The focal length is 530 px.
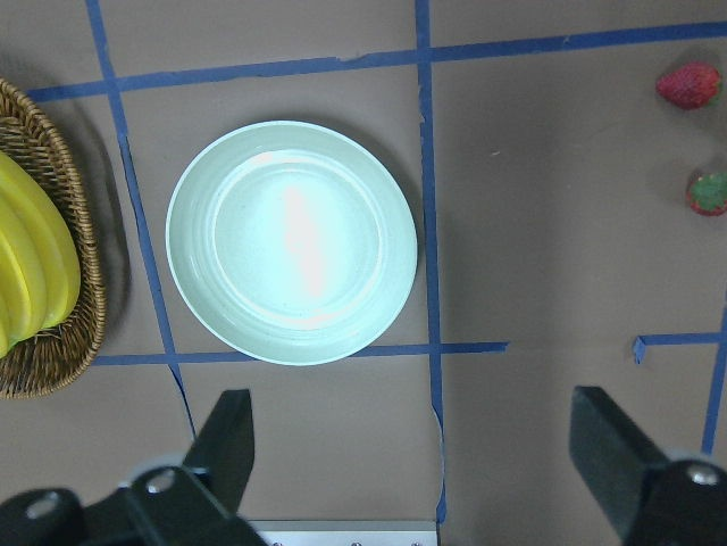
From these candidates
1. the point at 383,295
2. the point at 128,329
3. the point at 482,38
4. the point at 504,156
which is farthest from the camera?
the point at 128,329

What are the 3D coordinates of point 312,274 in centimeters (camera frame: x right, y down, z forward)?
(-4.9, 0.2, 43.5)

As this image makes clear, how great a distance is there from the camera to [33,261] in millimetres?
387

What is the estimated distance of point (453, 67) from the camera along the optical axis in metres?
0.383

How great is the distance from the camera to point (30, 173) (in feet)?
1.410

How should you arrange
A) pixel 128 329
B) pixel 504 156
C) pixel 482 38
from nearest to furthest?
pixel 482 38 < pixel 504 156 < pixel 128 329

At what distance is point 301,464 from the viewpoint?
0.512m

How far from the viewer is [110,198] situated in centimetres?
43.5

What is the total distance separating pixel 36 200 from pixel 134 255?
0.082m

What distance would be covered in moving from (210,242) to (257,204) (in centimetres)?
5.1

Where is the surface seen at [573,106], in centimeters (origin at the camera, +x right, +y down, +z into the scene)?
(14.6, -12.0, 38.6)

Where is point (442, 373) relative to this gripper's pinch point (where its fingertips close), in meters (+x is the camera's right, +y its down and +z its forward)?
(0.050, 0.051, 0.308)

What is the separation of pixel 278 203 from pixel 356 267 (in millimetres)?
80

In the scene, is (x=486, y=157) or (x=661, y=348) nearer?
(x=486, y=157)

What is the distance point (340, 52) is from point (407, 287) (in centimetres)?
18.1

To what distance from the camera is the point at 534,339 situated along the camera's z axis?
1.474 feet

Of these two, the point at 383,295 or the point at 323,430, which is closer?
the point at 383,295

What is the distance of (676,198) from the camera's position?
1.322 feet

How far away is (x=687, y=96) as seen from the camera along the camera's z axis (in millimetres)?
355

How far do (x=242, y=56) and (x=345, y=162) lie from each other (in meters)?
0.108

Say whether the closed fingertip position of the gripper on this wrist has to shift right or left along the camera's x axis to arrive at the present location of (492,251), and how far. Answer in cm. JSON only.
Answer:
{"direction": "right", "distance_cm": 8.5}

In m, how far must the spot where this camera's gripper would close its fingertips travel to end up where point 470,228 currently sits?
0.280

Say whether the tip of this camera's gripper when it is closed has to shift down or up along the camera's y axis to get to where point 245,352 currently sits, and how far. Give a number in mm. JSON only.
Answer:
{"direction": "down", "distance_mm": 28}

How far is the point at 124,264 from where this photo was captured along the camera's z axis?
45.3 centimetres

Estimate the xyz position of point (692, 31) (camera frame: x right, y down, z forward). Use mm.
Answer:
(221, -166, 365)

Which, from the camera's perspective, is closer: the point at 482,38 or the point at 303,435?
the point at 482,38

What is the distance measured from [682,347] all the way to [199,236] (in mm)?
408
